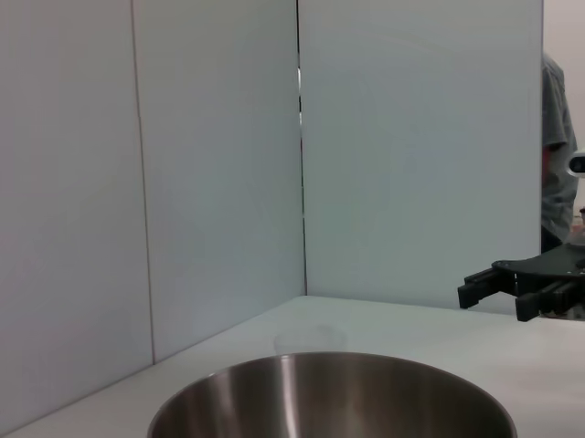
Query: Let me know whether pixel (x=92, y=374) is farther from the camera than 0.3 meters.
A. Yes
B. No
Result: A
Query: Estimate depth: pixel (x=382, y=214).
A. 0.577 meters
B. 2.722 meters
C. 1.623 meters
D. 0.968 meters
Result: D
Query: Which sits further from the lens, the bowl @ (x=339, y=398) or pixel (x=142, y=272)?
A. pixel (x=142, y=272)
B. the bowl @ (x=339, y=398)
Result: A
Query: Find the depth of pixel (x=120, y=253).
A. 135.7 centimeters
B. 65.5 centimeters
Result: B
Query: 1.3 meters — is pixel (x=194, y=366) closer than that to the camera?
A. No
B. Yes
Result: B
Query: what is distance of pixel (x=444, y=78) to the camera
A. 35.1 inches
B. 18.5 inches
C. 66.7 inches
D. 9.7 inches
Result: A
